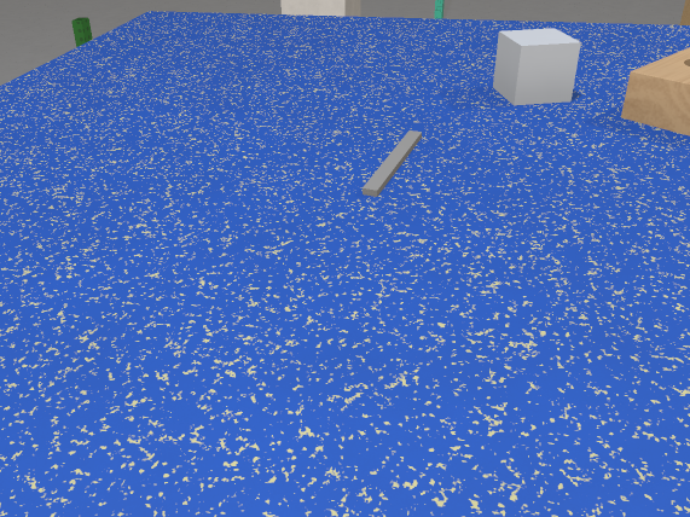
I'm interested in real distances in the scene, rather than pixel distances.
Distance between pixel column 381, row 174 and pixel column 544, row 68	201 mm
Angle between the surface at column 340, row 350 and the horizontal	0 deg
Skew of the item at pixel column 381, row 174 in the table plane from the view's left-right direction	69 deg
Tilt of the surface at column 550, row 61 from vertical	0 deg
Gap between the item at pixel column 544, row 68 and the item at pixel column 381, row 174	107 mm
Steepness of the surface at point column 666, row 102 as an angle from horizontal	90 deg
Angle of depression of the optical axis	32 deg
